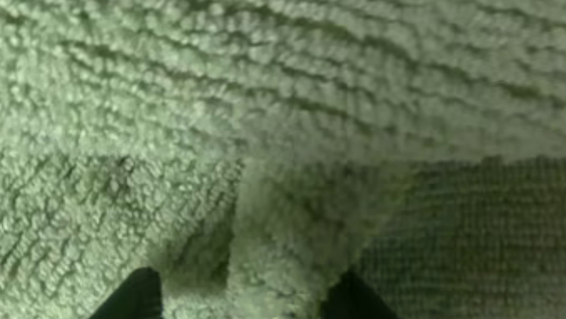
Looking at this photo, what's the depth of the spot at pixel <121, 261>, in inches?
Somewhere near 3.9 inches.
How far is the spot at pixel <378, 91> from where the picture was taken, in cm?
That's 5.6 centimeters.
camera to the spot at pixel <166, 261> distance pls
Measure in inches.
3.9 inches or so.
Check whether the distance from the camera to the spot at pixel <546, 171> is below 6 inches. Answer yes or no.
yes
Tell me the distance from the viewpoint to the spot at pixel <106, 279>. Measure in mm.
Its depth is about 100 millimeters.
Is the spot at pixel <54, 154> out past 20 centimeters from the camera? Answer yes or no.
no
